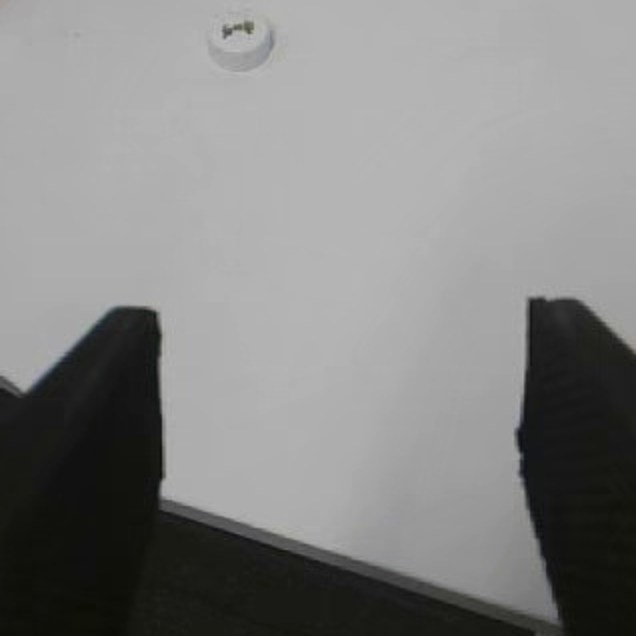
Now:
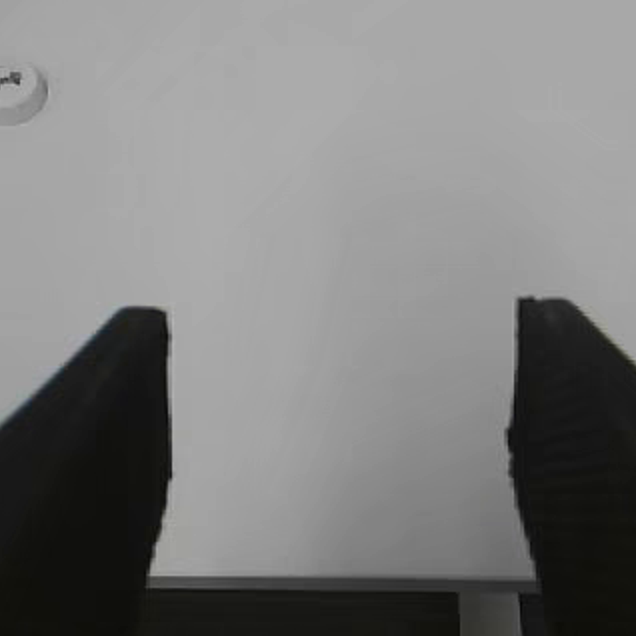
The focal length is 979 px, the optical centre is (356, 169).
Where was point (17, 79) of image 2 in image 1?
[249, 28]
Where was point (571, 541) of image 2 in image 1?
on the gripper
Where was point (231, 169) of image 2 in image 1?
[428, 161]
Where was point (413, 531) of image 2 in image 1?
[533, 569]
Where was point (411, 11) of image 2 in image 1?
out of view
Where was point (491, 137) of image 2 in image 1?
out of view
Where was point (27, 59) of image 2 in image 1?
[260, 11]
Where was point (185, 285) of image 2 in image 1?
[360, 262]
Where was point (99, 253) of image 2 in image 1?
[286, 211]
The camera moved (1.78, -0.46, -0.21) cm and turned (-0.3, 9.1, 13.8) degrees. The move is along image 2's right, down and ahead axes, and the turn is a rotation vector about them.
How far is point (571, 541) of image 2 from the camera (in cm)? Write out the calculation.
Match in image 1: it moves with the camera, so can't triangulate
Depth ≈ 9.8 cm
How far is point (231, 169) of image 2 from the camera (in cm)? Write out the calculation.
Match in image 1: (428, 161)
Lens distortion: small
Without the rotation = (428, 161) rotated by (0.3, -9.1, -13.8) degrees = (269, 158)
Disparity in x = 269 - 231 = 38 px
Pixels from centre = 269 - 356 = -87 px
Depth = (focal length * move right - pixels from centre * move ahead) / disparity = (979 * 1.78 - (-87) * (-0.21)) / 38 = (1742.62 - 18.27) / 38 = 1724.35 / 38 = 45.4 cm
